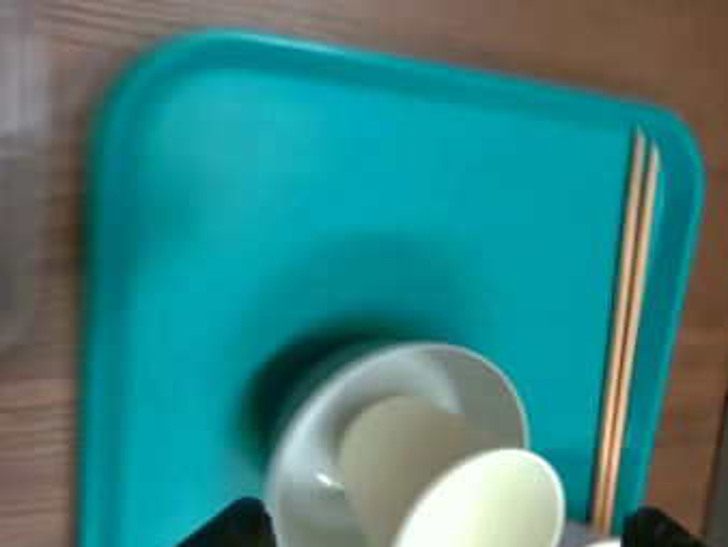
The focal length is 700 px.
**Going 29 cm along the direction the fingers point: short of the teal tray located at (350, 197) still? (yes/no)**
No.

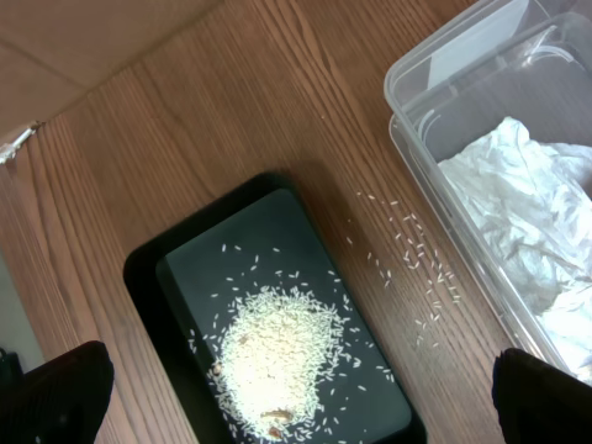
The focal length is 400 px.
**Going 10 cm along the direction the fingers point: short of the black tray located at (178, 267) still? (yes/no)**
Yes.

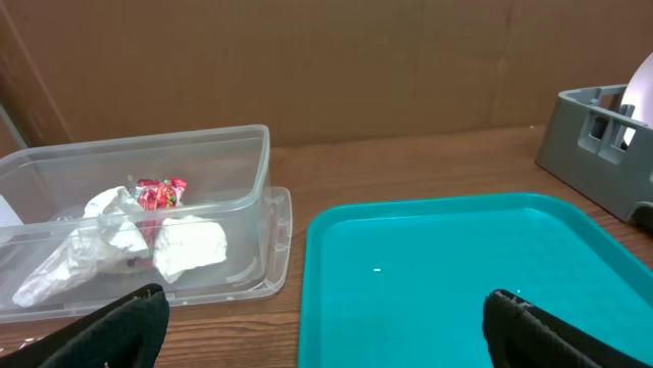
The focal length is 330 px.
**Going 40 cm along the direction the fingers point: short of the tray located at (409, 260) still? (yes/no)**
No.

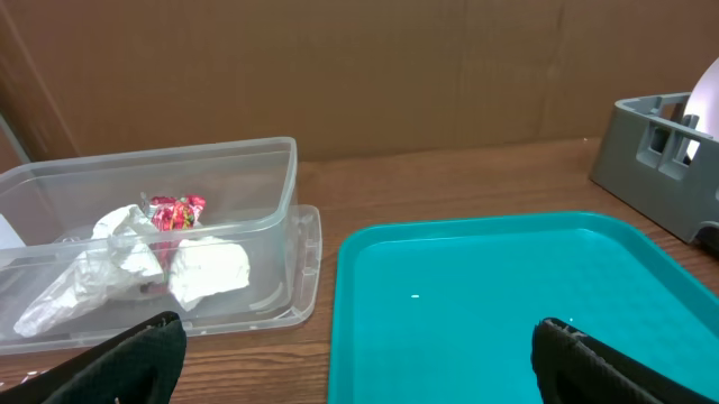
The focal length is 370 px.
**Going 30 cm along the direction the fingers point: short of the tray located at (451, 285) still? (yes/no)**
No.

